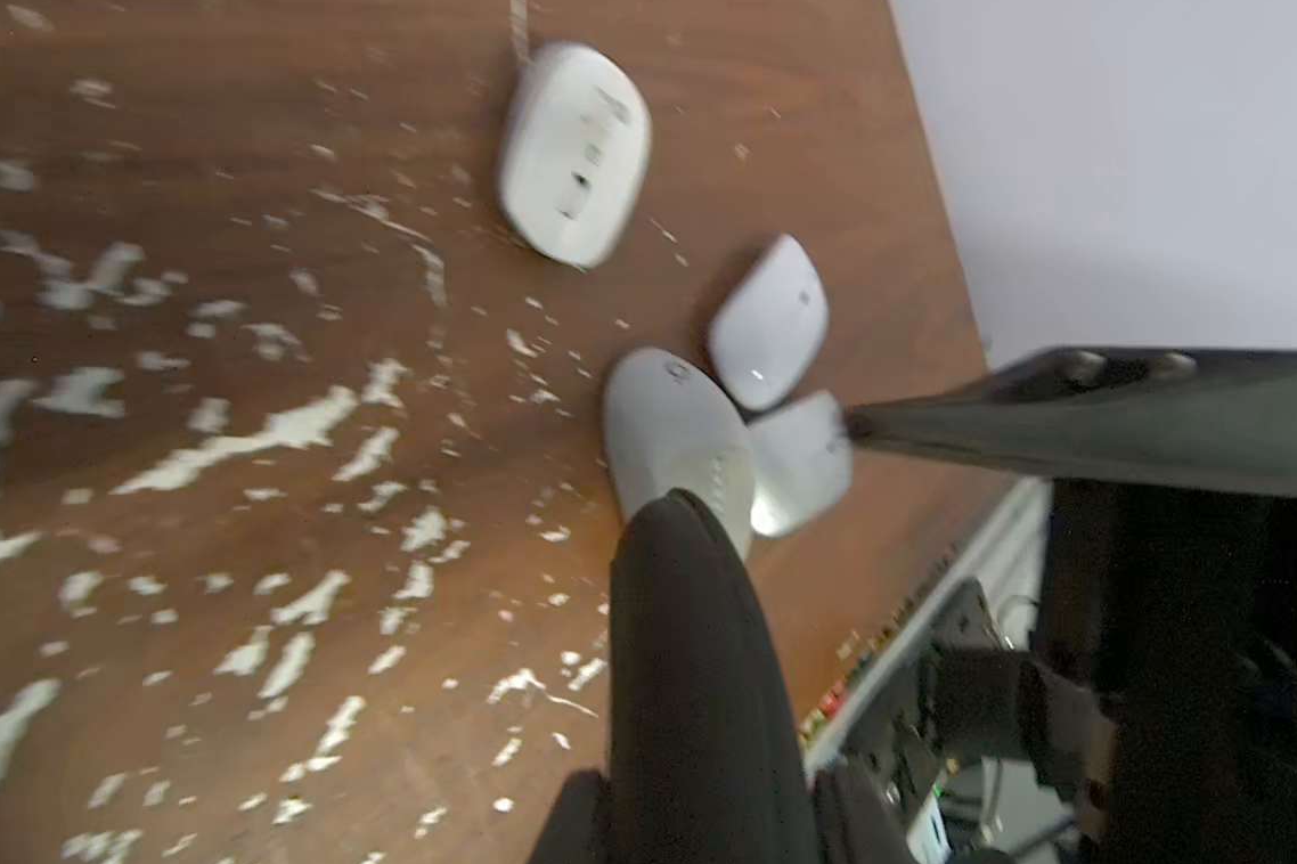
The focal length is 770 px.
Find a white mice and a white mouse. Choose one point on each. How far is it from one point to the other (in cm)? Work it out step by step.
White mice: pixel (678, 439), depth ≈ 32.5 cm
White mouse: pixel (579, 121), depth ≈ 31.9 cm
Gap in the image plane ≈ 13.1 cm
Depth gap = 32.5 − 31.9 = 0.6 cm
Total distance = √(gap in the image plane² + depth gap²) = √(13.1² + 0.6²) = 13.1 cm
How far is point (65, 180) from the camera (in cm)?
20.9
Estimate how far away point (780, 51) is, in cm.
50.1
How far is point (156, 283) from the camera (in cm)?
22.0
